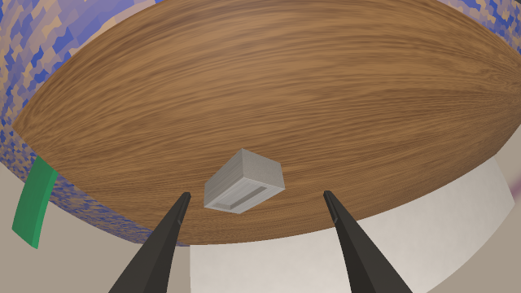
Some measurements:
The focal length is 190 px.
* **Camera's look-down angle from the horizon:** 38°
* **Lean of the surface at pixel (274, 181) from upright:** 1°
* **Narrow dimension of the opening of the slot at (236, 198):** 0.03 m
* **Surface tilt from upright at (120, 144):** 90°
